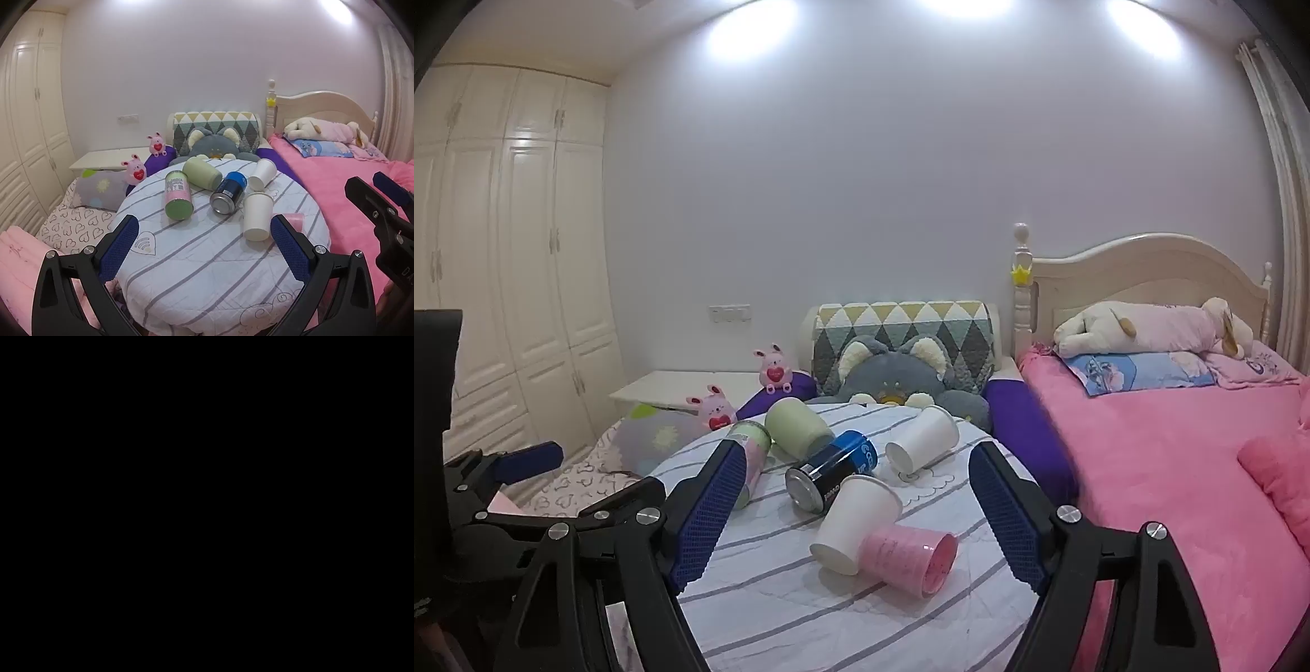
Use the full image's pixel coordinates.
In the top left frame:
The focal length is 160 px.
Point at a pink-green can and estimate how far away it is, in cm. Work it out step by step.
Location: (178, 195)
Edges: (165, 195), (191, 195)
Span in the image = 191 - 165 = 26 px
Actual span ~ 6.2 cm
Depth = focal length * actual span / span in the image = 160 * 6.2 / 26 = 38.2 cm
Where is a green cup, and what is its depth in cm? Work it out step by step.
Location: (201, 173)
Edges: (193, 184), (209, 163)
Span in the image = sqrt((209 - 193)**2 + (184 - 163)**2) = 26 px
Actual span ~ 7.8 cm
Depth = focal length * actual span / span in the image = 160 * 7.8 / 26 = 48.0 cm
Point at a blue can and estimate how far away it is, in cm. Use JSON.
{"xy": [229, 192], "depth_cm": 36.5}
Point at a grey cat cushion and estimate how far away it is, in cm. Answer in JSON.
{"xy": [213, 147], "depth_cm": 107.7}
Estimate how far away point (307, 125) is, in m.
1.083
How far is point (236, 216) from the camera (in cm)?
37.1
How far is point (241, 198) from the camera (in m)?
0.431
